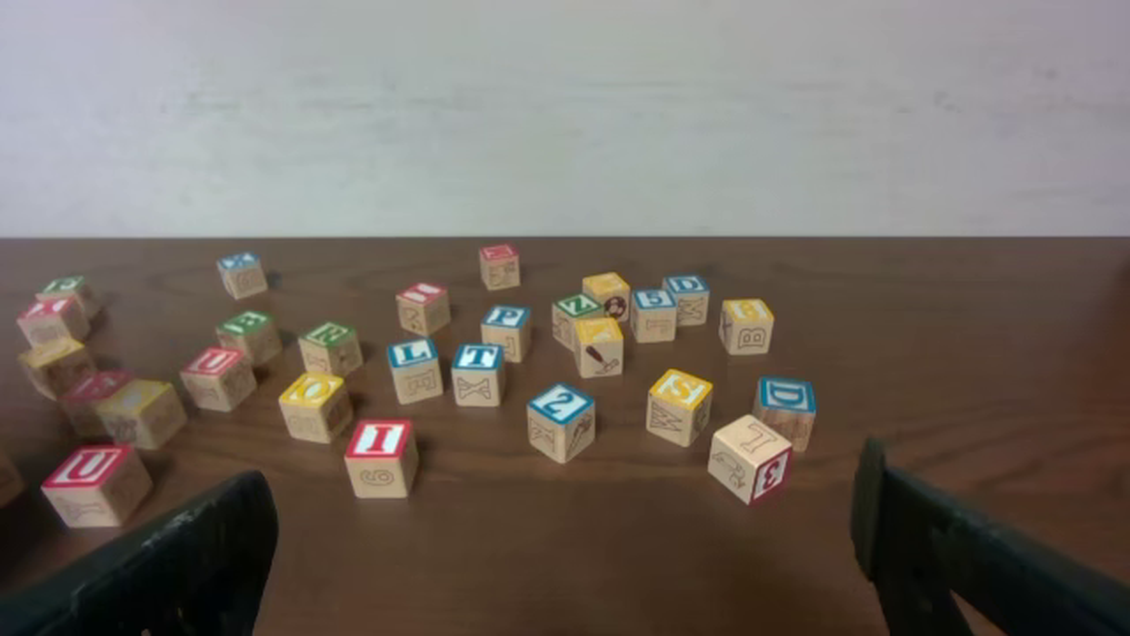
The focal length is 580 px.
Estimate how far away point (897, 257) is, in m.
0.573
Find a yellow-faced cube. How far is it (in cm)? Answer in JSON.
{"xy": [680, 394], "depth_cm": 34.3}
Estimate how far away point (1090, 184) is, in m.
0.582
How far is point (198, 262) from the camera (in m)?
0.587
